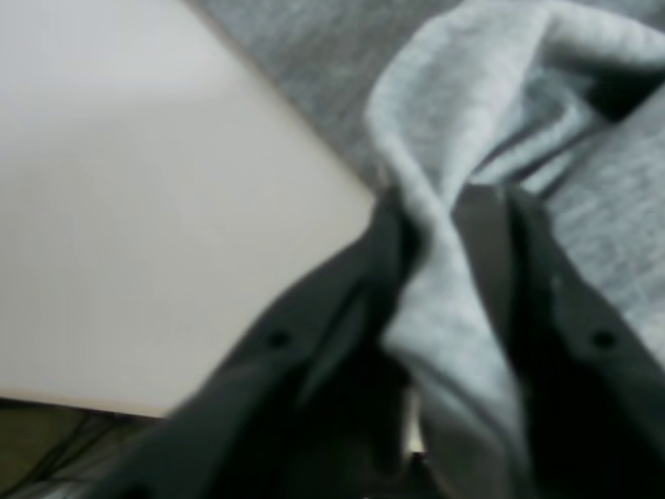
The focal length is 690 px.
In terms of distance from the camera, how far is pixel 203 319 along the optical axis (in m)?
0.223

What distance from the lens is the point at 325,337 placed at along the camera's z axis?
3.42 inches

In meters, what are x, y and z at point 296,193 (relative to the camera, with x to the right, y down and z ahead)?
(-0.010, -0.017, 0.212)

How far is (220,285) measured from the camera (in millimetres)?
221

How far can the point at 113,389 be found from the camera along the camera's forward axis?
23.6 centimetres

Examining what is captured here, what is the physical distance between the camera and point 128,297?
0.233m

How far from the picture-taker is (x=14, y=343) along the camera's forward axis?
0.818 feet

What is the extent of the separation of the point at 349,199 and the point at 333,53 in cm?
4.2

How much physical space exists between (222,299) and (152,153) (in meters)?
0.051

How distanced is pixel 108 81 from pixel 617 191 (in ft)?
0.543

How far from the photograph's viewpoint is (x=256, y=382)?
0.079 metres

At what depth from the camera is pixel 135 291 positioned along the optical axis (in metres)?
0.232

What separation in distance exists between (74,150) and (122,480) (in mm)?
191

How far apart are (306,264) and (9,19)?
0.131 m

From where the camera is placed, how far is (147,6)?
0.229 metres

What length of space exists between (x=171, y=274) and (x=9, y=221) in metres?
0.062

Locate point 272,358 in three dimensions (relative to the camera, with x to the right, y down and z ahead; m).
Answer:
(-0.007, 0.013, 0.083)

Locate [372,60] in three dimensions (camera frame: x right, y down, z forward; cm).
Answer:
(1.2, -5.4, 20.0)
